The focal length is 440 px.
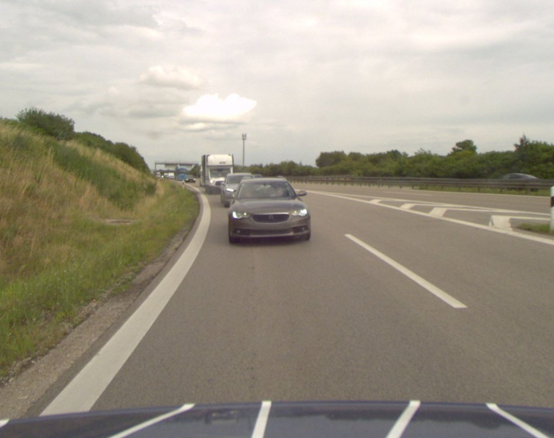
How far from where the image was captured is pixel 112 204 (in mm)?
21614

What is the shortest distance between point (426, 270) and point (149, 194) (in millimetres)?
28875

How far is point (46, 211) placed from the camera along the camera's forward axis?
1370 cm

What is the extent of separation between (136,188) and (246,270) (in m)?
21.2

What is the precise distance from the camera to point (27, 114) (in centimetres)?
5794

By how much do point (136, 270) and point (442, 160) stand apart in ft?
214

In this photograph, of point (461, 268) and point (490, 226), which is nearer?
point (461, 268)

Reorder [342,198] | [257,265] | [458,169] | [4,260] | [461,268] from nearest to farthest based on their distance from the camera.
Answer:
[461,268], [257,265], [4,260], [342,198], [458,169]

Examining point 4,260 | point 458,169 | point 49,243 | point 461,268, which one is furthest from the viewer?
point 458,169

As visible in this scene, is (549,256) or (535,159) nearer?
(549,256)

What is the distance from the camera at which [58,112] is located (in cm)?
6101

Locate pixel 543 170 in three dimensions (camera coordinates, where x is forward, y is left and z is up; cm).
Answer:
(4710, -2831, 532)

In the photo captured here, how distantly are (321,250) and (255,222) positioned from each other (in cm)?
157

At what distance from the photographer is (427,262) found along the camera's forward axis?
319 inches

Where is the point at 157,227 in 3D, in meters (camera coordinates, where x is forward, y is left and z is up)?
(13.71, 3.76, -0.23)

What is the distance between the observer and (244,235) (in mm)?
9333

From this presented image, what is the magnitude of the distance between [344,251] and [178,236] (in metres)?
5.39

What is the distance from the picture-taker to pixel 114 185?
83.4 feet

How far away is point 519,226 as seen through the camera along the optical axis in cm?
1189

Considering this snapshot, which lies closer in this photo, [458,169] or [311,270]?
[311,270]

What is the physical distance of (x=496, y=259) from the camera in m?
8.12

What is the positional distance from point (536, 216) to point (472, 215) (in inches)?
74.2

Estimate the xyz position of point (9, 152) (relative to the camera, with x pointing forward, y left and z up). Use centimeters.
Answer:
(1793, 1119, 281)
